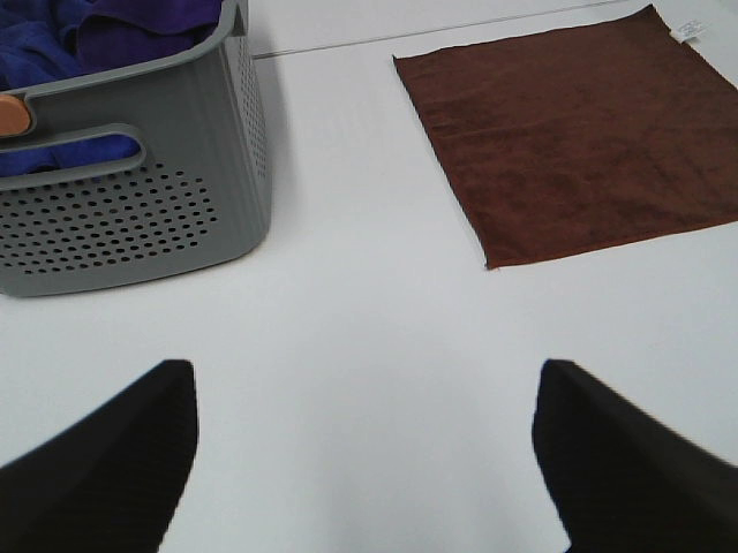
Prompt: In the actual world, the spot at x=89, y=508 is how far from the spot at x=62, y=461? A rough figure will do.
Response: I get 8 millimeters.

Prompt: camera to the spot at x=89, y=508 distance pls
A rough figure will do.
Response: 76 millimeters, roughly.

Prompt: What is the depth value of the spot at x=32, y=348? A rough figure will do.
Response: About 438 millimeters.

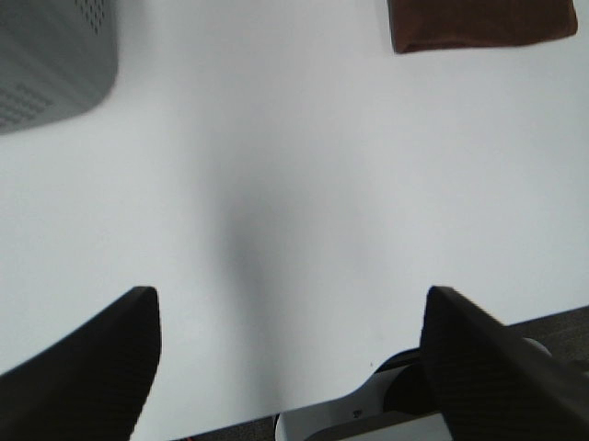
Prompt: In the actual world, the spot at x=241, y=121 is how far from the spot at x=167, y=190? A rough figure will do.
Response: I get 84 millimeters.

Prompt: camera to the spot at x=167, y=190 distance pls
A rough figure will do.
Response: 371 millimeters, roughly.

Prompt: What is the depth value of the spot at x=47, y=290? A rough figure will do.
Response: About 356 millimeters.

